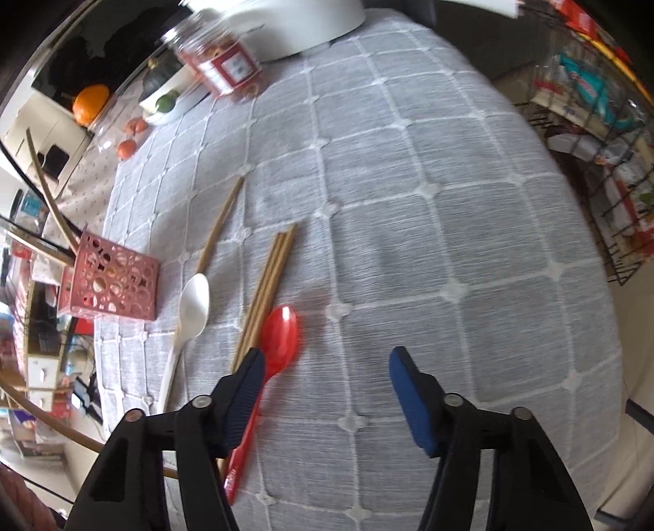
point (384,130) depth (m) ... 0.170
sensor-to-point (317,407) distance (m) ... 0.145
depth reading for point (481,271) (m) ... 0.130
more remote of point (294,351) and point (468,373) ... point (294,351)
